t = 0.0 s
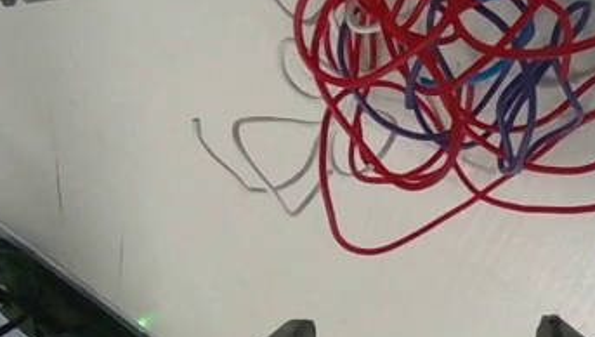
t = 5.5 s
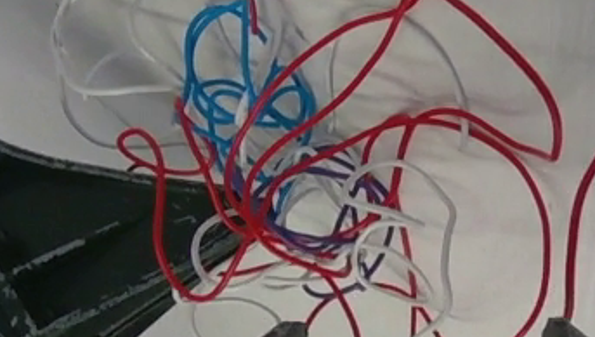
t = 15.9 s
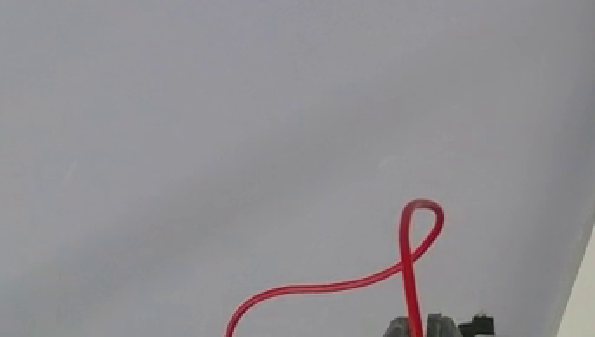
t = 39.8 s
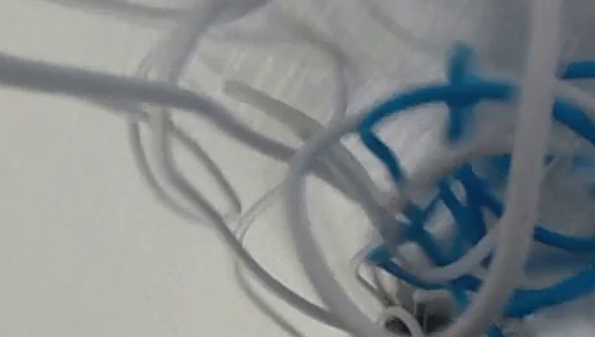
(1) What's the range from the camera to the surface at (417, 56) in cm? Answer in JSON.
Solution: {"result_cm": 11.2}
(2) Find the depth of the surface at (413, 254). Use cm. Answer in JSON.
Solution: {"result_cm": 13.3}
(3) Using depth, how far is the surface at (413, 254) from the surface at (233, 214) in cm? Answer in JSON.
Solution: {"result_cm": 3.9}
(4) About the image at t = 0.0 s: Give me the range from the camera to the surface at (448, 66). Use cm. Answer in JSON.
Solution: {"result_cm": 20.4}
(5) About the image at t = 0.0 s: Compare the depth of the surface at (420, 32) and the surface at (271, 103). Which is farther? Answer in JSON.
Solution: {"result": "surface at (271, 103)"}
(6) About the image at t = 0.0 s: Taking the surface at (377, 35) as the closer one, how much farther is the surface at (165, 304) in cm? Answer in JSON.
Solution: {"result_cm": 16.3}
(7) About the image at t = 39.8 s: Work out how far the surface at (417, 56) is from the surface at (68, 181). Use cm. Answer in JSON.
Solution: {"result_cm": 9.2}
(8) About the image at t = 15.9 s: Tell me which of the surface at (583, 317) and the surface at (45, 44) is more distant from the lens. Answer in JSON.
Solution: {"result": "surface at (583, 317)"}
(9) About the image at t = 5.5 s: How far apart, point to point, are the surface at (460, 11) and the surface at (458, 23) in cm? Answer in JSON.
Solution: {"result_cm": 0.4}
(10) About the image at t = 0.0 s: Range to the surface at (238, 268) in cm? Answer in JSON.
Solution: {"result_cm": 32.6}
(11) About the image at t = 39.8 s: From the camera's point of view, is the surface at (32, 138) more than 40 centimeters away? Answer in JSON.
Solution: {"result": false}
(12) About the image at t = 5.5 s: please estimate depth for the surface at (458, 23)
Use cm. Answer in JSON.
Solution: {"result_cm": 18.7}
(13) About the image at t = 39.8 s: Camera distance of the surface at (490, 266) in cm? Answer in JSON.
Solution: {"result_cm": 12.2}
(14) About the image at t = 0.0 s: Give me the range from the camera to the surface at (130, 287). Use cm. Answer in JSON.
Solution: {"result_cm": 39.2}
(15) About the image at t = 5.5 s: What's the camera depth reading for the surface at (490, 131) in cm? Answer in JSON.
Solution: {"result_cm": 19.8}
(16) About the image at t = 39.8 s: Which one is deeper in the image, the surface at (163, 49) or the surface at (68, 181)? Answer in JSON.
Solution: {"result": "surface at (68, 181)"}
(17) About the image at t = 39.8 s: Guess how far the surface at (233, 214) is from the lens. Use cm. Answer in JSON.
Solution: {"result_cm": 15.3}
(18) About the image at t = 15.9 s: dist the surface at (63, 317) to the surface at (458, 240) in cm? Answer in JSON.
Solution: {"result_cm": 38.7}
